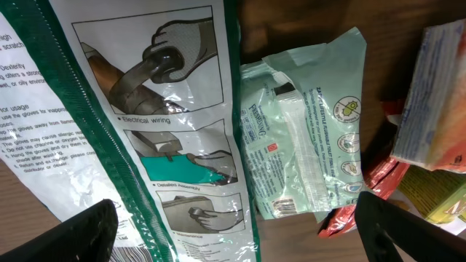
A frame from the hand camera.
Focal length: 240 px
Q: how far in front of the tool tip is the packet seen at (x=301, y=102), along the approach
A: 1.4 in
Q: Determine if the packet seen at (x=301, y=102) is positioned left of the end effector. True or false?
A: false
